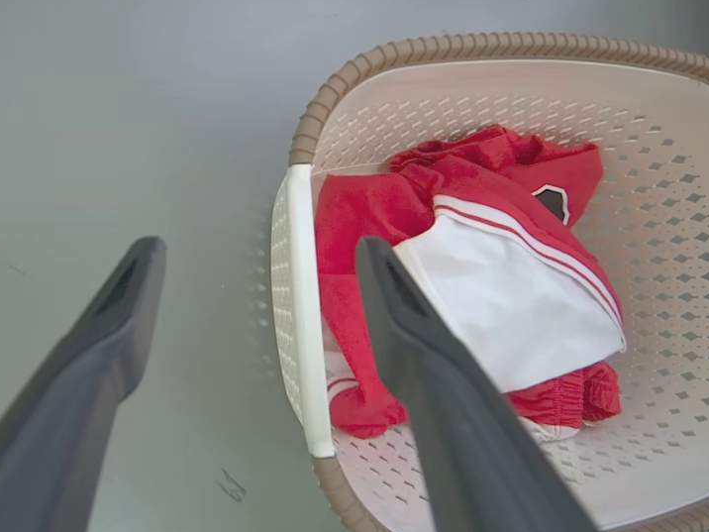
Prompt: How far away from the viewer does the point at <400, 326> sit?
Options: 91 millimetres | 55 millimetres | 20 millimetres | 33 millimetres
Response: 91 millimetres

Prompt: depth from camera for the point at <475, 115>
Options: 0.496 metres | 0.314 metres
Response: 0.314 metres

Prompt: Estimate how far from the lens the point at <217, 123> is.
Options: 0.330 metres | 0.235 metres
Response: 0.330 metres

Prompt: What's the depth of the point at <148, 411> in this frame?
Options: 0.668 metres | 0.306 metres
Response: 0.306 metres

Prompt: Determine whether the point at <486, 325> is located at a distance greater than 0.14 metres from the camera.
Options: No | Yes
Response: Yes

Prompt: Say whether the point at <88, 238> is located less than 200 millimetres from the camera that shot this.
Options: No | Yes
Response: No

